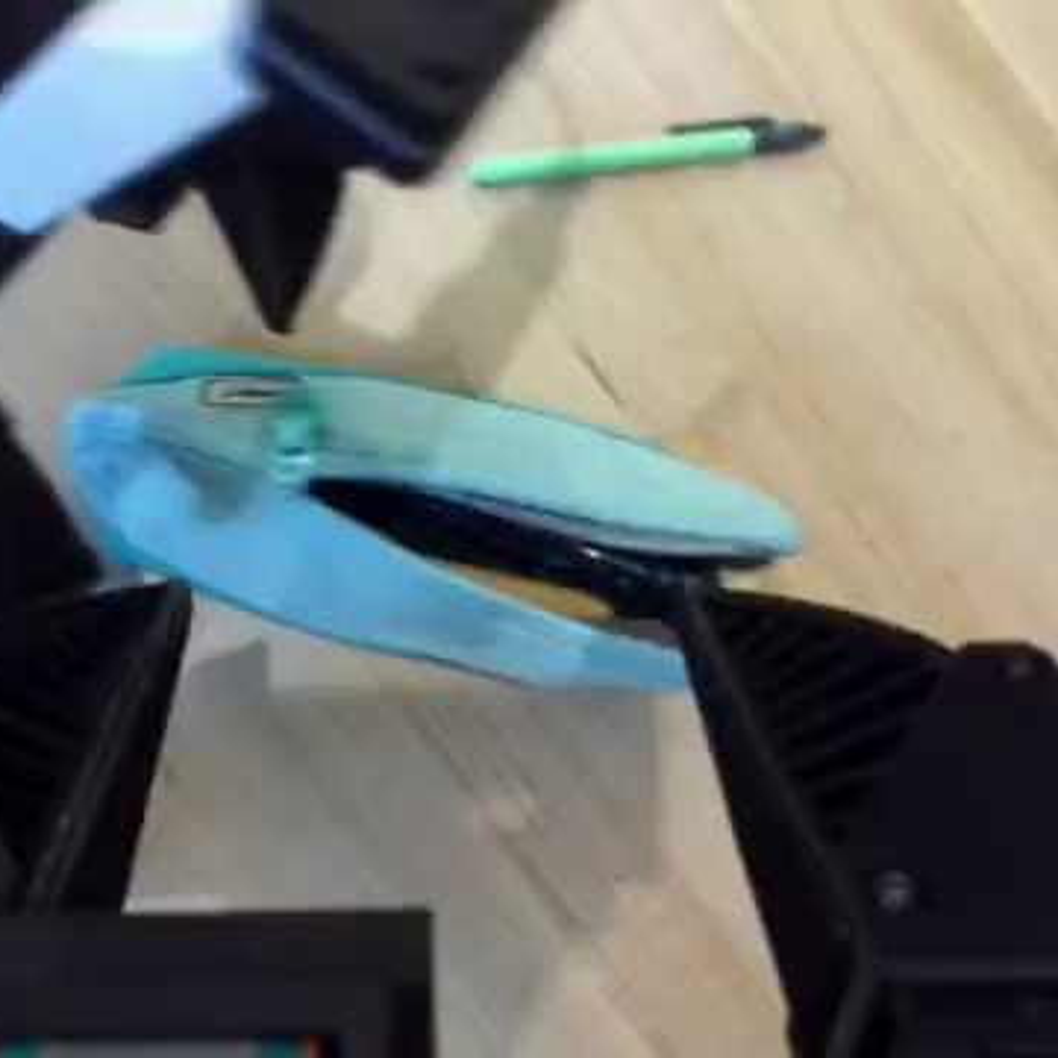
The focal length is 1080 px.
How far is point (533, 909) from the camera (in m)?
0.38
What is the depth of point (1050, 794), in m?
0.12
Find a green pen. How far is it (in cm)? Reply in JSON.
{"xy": [750, 136], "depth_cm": 42.1}
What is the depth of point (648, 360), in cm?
41.3
